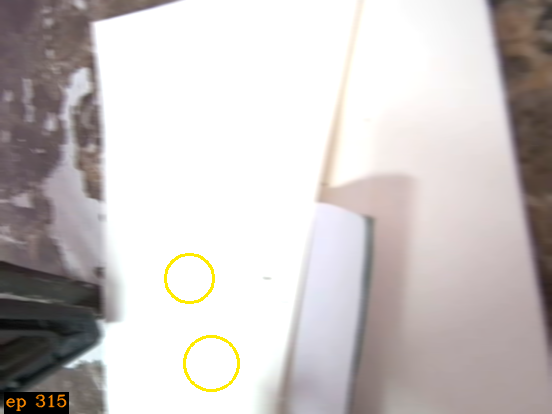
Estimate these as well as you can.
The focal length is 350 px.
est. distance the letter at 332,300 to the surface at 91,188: 12 cm
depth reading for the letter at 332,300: 9 cm
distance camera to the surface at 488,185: 7 cm
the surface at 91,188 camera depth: 15 cm
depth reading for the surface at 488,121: 7 cm
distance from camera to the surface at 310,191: 9 cm
